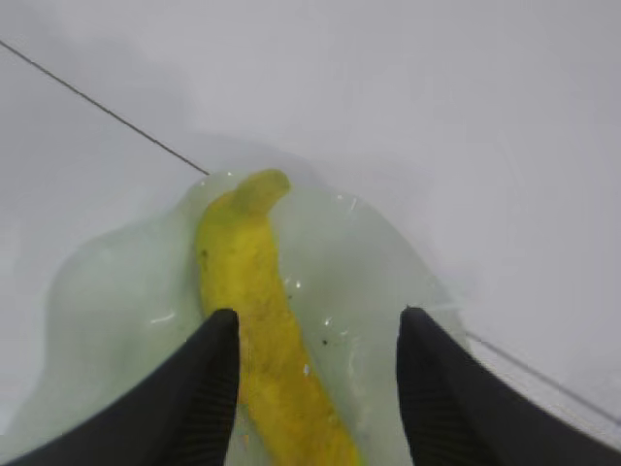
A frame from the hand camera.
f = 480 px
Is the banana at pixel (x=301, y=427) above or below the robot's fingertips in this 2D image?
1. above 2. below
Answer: 2. below
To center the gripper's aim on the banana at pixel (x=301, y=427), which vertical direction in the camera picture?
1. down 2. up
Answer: 1. down
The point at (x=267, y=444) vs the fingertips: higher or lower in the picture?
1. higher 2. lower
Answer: 2. lower
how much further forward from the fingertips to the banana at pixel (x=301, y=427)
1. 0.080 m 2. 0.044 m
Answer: 1. 0.080 m
